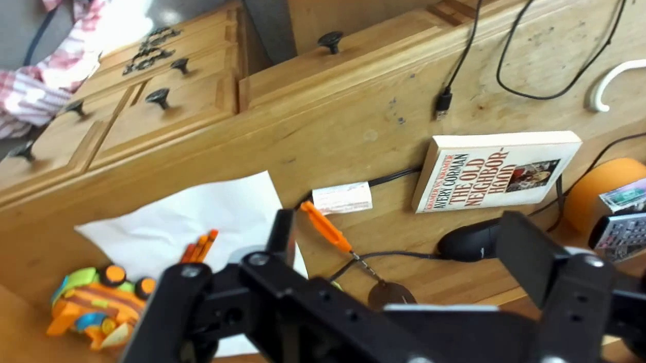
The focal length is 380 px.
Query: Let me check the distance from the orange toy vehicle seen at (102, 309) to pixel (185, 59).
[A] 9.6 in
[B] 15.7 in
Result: [B] 15.7 in
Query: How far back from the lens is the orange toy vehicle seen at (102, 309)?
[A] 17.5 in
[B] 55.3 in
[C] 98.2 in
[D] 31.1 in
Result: [A] 17.5 in
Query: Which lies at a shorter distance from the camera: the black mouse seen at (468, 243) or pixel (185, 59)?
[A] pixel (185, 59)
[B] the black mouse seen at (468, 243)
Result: [B] the black mouse seen at (468, 243)
